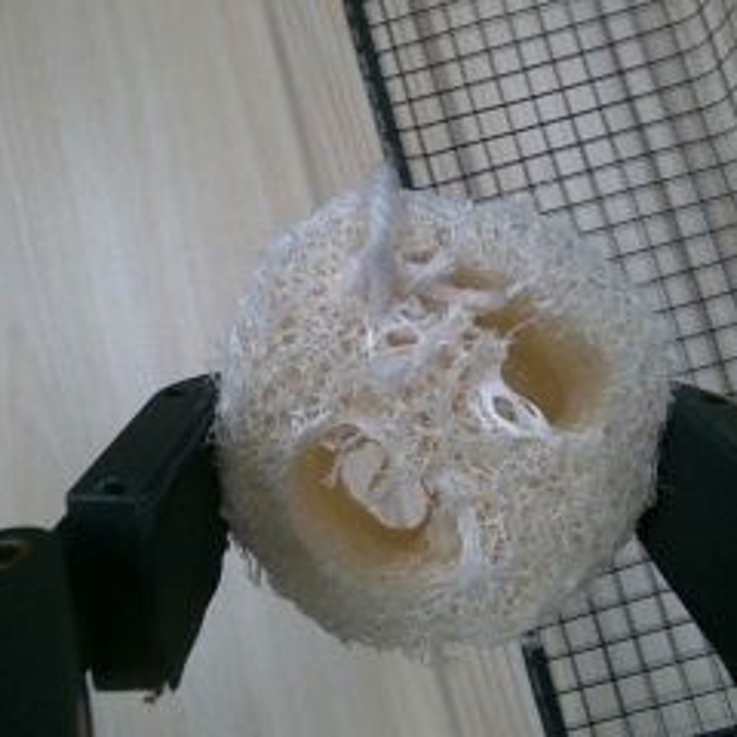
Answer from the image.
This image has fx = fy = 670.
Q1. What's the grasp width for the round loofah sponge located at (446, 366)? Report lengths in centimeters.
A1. Just about 5.5 cm.

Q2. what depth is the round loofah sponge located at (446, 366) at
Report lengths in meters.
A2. Looks like 0.075 m.

